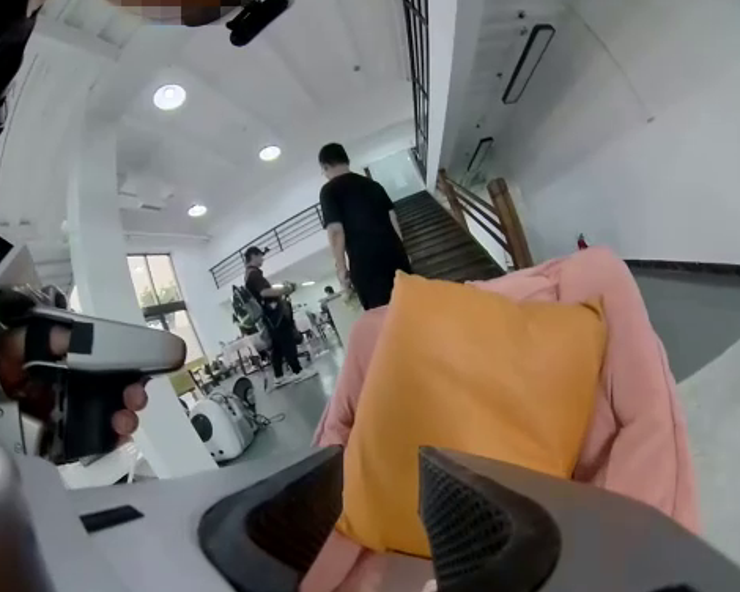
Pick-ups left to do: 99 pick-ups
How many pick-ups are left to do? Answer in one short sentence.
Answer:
There are 99 pick-ups left to do.
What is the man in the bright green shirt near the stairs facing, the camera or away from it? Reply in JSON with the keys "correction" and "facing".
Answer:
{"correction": "the man's shirt is black, not bright green", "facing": "away from the camera"}
Compute the depth of point x=304, y=432 in camera coordinates. Answer in feet.
Answer:
Approx. 4.2 feet.
Which is more close to camera, point x=279, y=118 or point x=476, y=230?
Answer:
Point x=476, y=230.
between point x=479, y=139 and the cushion at x=477, y=403 which is further from camera
Answer:
Point x=479, y=139.
what depth is point x=309, y=323 at
Answer in feet.
Answer:
Approx. 17.1 feet.
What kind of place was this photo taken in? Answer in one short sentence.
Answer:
It was taken inside a large, bright building with white walls and a high ceiling.
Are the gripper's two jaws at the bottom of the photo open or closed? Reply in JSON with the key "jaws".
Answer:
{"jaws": "open"}
